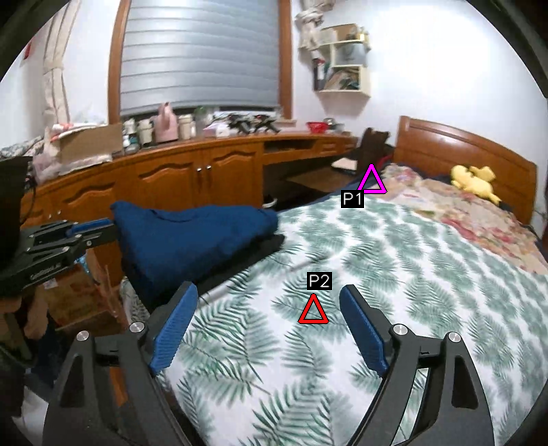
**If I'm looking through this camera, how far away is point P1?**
1.214m.

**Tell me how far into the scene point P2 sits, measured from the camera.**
0.382m.

